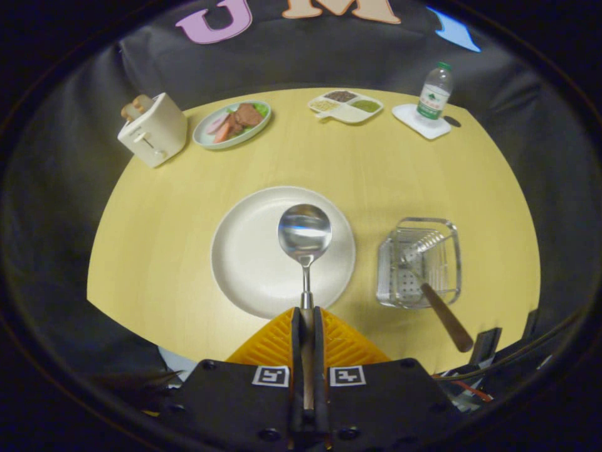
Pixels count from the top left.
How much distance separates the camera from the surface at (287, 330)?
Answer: 10.8 cm
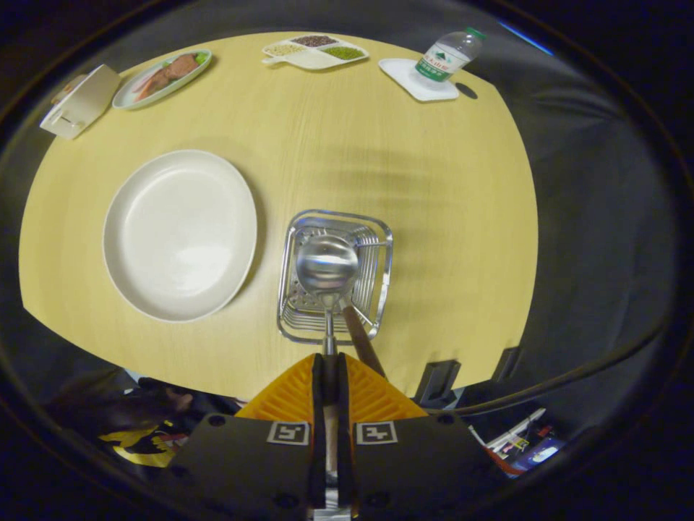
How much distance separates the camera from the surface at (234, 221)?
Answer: 23.3 cm
